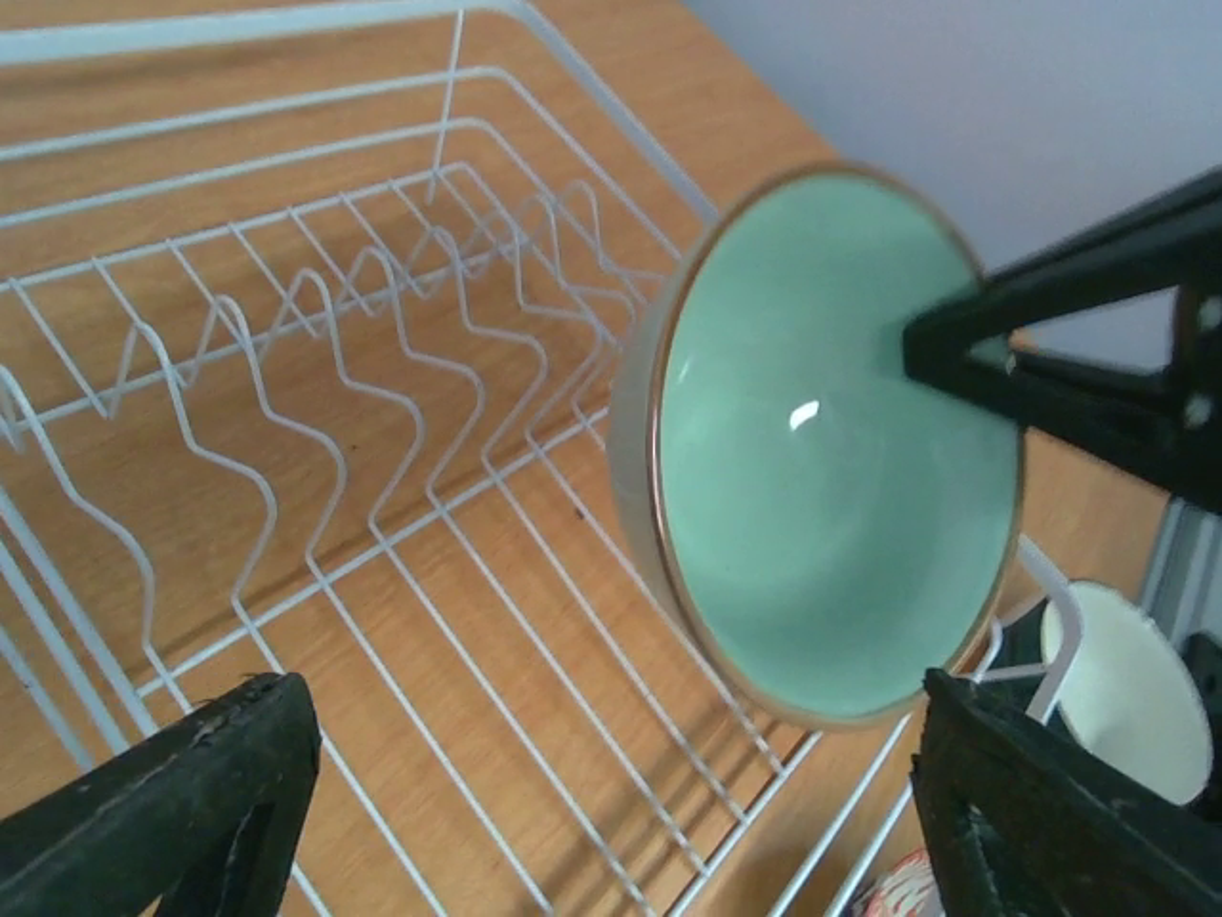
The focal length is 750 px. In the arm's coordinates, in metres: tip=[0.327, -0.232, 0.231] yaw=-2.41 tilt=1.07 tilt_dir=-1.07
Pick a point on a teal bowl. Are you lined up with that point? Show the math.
Teal bowl: at (816, 505)
Spot straight below the gripper: (374, 851)
Error right in the image ≈ 0.085 m
Error up in the image ≈ 0.078 m
Image right, in the arm's axes = (cos(yaw), sin(yaw)) = (cos(-2.41), sin(-2.41)) = (-0.744, -0.668)
Image up, in the arm's axes = (-sin(yaw), cos(yaw)) = (0.668, -0.744)
Move = error right · image right + error up · image up = 0.085 · (-0.744, -0.668) + 0.078 · (0.668, -0.744) = (-0.011, -0.115) m
Goal = tip + move = (0.327, -0.232) + (-0.011, -0.115) = (0.316, -0.347) m
Distance to move = √((-0.011)² + (-0.115)²) = 0.116 m
Lined up (within 0.02 m)? 0.116 ≥ 0.02, so no
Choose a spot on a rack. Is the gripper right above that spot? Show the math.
Rack: at (308, 348)
Spot straight below the gripper: (374, 851)
Error right in the image ≈ -0.069 m
Error up in the image ≈ 0.212 m
Image right, in the arm's axes = (cos(yaw), sin(yaw)) = (cos(-2.41), sin(-2.41)) = (-0.744, -0.668)
Image up, in the arm's axes = (-sin(yaw), cos(yaw)) = (0.668, -0.744)
Move = error right · image right + error up · image up = -0.069 · (-0.744, -0.668) + 0.212 · (0.668, -0.744) = (0.193, -0.112) m
Goal = tip + move = (0.327, -0.232) + (0.193, -0.112) = (0.520, -0.344) m
Distance to move = √(0.193² + (-0.112)²) = 0.223 m
Lined up (within 0.02 m)? 0.223 ≥ 0.02, so no
